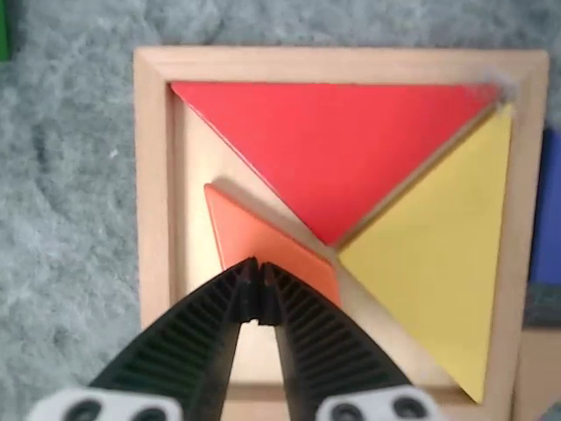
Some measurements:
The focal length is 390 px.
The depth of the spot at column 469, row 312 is 13 centimetres.
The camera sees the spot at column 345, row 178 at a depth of 13 centimetres.
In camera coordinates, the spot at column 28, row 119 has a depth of 12 centimetres.
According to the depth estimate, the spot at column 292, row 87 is 12 centimetres from the camera.
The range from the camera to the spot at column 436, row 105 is 12 centimetres.
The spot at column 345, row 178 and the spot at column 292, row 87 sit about 3 centimetres from each other.
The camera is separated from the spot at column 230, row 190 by 13 centimetres.
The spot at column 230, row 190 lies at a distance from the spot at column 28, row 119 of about 7 centimetres.
